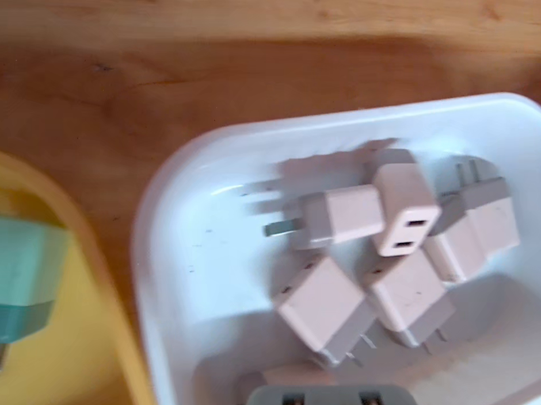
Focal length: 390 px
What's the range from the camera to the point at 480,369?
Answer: Approx. 22.2 centimeters.
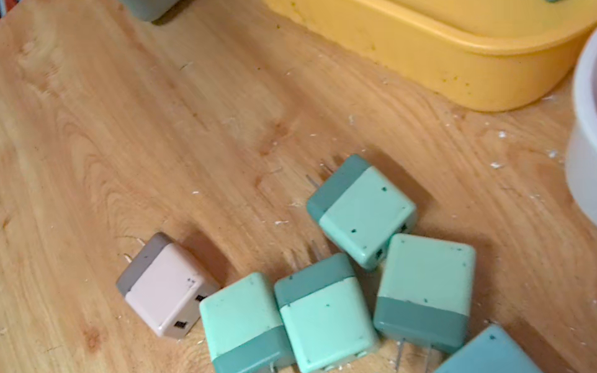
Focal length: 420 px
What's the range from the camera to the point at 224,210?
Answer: Approx. 27.2 centimeters.
